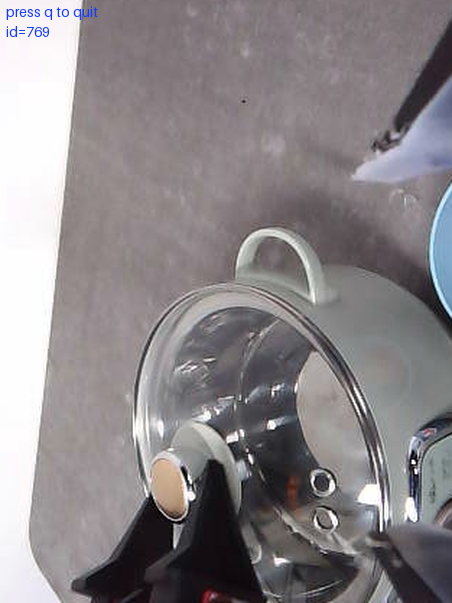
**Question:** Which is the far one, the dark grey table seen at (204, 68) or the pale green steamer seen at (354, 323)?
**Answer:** The dark grey table is the more distant one.

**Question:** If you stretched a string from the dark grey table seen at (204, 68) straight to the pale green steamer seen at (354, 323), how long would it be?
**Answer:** The distance is about 33 centimetres.

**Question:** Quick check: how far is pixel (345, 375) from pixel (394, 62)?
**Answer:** Approximately 24 centimetres.

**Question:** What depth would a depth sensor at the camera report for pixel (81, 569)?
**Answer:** Pixel (81, 569) sits about 92 centimetres away.

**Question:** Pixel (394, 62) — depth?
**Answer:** That's 46 centimetres.

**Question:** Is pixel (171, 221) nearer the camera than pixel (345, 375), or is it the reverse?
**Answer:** Pixel (345, 375), it seems.

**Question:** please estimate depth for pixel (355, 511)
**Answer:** I'd say 47 centimetres.

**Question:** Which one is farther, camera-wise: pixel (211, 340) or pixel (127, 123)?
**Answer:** Pixel (127, 123) is the more distant one.

